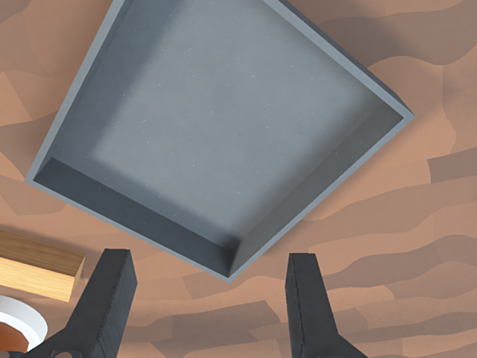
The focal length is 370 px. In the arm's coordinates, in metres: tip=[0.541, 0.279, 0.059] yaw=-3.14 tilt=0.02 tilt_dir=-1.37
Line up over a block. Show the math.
Block: at (39, 266)
Spot straight below the gripper: (228, 99)
Gap right in the picture ≈ -0.153 m
Gap up in the picture ≈ -0.140 m
Picture right, in the arm's axes = (cos(yaw), sin(yaw)) = (cos(-3.14), sin(-3.14)) = (-1.000, -0.002)
Picture up, in the arm's axes = (-sin(yaw), cos(yaw)) = (0.002, -1.000)
Move = gap right × picture right + gap up × picture up = -0.153 × (-1.000, -0.002) + (-0.140) × (0.002, -1.000) = (0.153, 0.140) m
Target = tip + move = (0.541, 0.279) + (0.153, 0.140) = (0.694, 0.419) m
Length of the move = √(0.153² + 0.140²) = 0.207 m
Lined up before moving (within 0.02 m)? 0.207 ≥ 0.02, so no
